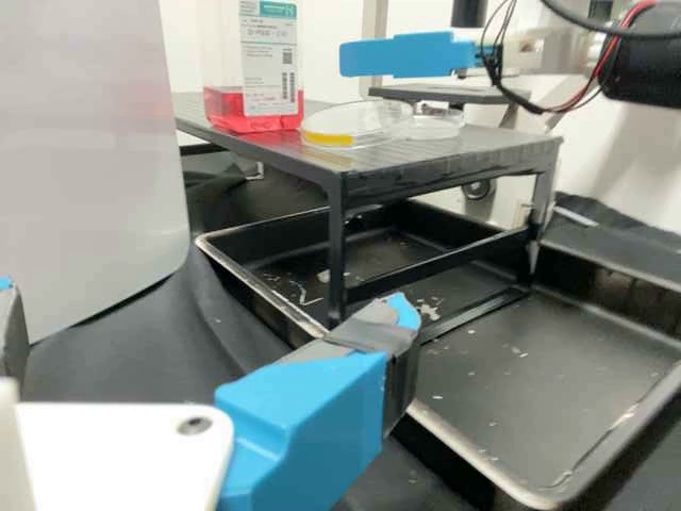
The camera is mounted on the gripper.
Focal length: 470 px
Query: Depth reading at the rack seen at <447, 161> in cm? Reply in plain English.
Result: Measured from the camera, the rack seen at <447, 161> is 31.6 centimetres away.
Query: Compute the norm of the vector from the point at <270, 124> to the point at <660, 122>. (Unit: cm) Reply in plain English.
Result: From the point at <270, 124> to the point at <660, 122> it is 51.4 centimetres.
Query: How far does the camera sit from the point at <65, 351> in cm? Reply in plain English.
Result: The camera is separated from the point at <65, 351> by 35.3 centimetres.
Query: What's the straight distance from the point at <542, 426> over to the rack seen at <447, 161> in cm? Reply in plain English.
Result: distance from the point at <542, 426> to the rack seen at <447, 161> is roughly 17.8 centimetres
